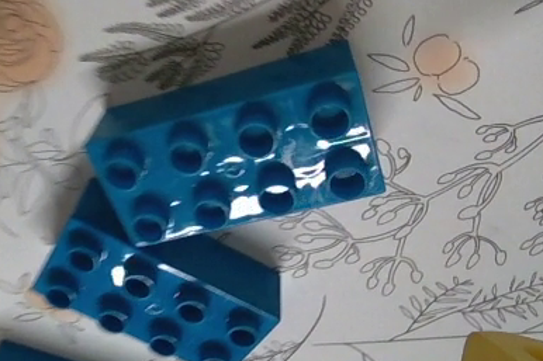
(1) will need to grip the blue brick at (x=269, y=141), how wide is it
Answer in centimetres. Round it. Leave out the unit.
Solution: 3
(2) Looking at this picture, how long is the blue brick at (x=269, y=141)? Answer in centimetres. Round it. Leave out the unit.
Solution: 6
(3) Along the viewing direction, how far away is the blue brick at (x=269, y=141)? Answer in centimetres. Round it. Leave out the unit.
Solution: 12
